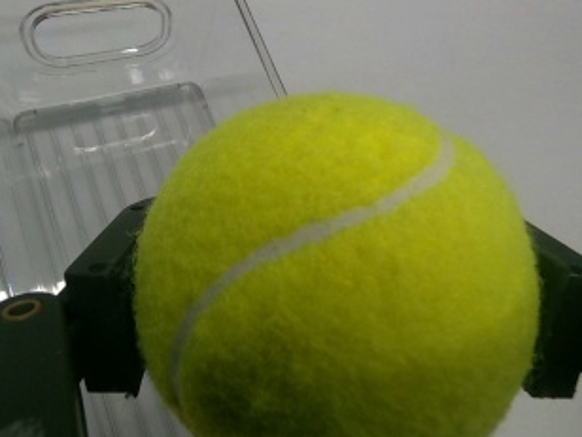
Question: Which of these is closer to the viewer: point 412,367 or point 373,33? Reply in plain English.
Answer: Of point 412,367 and point 373,33, the camera is closer to point 412,367.

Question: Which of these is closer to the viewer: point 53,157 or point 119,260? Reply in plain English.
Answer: Of point 53,157 and point 119,260, the camera is closer to point 119,260.

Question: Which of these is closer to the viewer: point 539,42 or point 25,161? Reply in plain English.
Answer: Of point 539,42 and point 25,161, the camera is closer to point 25,161.

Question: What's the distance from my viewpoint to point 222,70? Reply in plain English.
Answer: The camera is separated from point 222,70 by 23.3 cm.

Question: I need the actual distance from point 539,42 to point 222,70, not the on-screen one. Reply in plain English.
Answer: Measured point to point, point 539,42 and point 222,70 are 25.3 cm apart.

